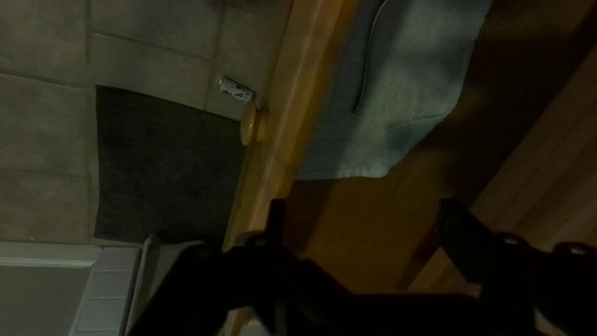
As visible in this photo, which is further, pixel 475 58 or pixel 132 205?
pixel 132 205

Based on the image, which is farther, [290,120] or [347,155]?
[347,155]

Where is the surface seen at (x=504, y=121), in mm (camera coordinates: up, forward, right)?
(67, 469, 279)

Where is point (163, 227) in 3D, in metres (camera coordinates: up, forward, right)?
(-0.214, 1.278, -0.515)

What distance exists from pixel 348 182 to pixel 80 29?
814 millimetres

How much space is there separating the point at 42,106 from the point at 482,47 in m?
1.082

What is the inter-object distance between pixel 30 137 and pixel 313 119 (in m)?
1.088

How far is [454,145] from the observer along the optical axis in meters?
0.482

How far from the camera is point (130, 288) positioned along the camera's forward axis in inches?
45.69

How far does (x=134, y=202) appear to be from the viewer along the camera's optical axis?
3.927 ft

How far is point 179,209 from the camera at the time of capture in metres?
1.245

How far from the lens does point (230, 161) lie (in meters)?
1.171

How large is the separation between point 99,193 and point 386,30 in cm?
112.8

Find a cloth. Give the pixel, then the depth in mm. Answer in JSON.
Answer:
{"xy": [415, 89], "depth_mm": 411}

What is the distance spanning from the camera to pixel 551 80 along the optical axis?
442 millimetres

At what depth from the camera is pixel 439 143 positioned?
47.6 centimetres

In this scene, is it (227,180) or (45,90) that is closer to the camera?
(45,90)

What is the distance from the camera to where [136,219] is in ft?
4.068
